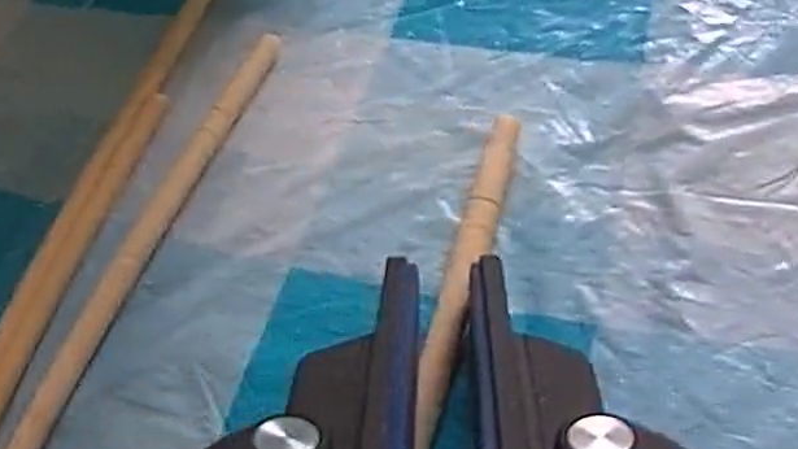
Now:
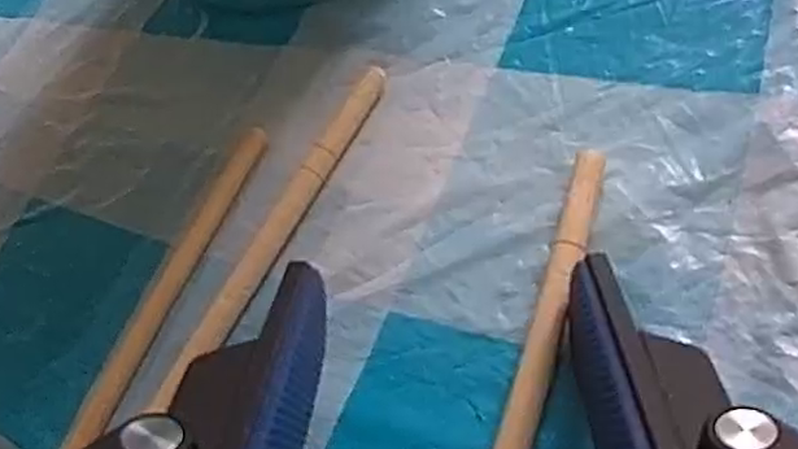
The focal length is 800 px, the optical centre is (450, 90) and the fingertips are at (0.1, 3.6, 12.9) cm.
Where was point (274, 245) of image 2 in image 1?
[172, 206]
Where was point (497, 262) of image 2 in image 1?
[397, 218]
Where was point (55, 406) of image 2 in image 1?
out of view
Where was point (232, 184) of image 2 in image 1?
[133, 148]
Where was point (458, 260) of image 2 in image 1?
[359, 216]
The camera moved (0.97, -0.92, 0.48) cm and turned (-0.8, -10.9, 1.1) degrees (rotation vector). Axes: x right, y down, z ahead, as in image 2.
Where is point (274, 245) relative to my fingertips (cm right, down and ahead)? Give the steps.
In image 1: (172, 206)
Lens distortion: too large to triangulate
Depth ≈ 15.1 cm
Right of the camera = (x − centre x) × depth / focal length = (274 − 450) × 15.1 / 800 = -3.3 cm
Down from the camera = (y − centre y) × depth / focal length = (245 − 90) × 15.1 / 800 = 2.9 cm
Offset = (right, down, depth) − fingertips = (-3.3, 2.9, 15.1) − (0.1, 3.6, 12.9) = (-3.4, -0.7, 2.2) cm
Between the fingers? no
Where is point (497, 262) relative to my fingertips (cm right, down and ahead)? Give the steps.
In image 1: (397, 218)
Lens distortion: small
With the camera's turn undone = (397, 218) rotated by (0.8, 10.9, -1.1) degrees = (552, 207)
Shift in x = 552 − 497 = 55 px
Pixels from centre = 552 − 450 = 102 px
Depth = (focal length × move right − pixels from centre × move ahead) / shift = (800 × 0.97 − 102 × 0.48) / 55 = (776 − 48.96) / 55 = 727.04 / 55 = 13.2 cm
Right of the camera = (x − centre x) × depth / focal length = (497 − 450) × 13.2 / 800 = 0.8 cm
Down from the camera = (y − centre y) × depth / focal length = (262 − 90) × 13.2 / 800 = 2.8 cm
Offset = (right, down, depth) − fingertips = (0.8, 2.8, 13.2) − (0.1, 3.6, 12.9) = (0.7, -0.8, 0.3) cm
Between the fingers? yes
